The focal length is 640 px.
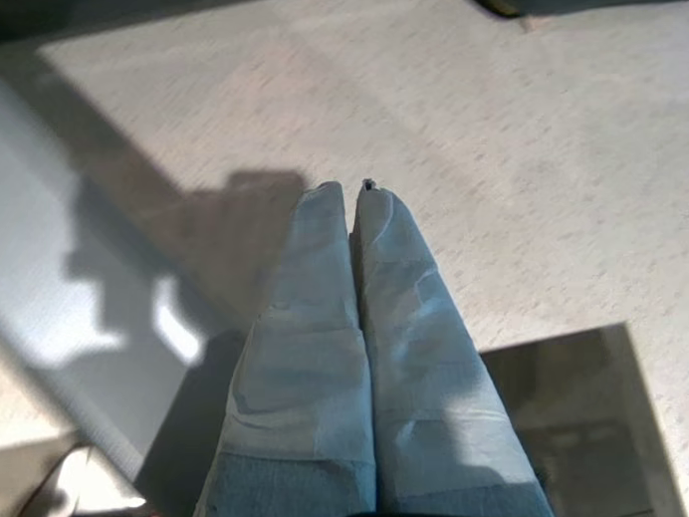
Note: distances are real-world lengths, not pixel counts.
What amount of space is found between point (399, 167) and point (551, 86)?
0.12 meters

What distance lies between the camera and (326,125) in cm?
41.6

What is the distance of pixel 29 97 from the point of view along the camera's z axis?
0.40 m

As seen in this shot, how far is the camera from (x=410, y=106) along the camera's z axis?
42.1cm

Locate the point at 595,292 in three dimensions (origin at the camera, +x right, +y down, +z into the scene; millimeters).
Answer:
(151, 20, 403)

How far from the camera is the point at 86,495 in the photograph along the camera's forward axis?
361 millimetres

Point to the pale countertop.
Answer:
[539, 132]

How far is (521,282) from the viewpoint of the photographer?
400 mm

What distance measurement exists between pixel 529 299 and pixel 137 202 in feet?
0.82

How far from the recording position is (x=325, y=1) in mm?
432

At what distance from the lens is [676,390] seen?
40.0cm

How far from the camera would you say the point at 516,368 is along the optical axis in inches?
15.48

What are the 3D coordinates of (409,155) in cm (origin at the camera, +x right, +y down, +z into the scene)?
(4.0, -6.6, 41.5)

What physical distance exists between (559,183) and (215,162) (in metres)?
0.22

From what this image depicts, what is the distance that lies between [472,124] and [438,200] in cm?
5.7
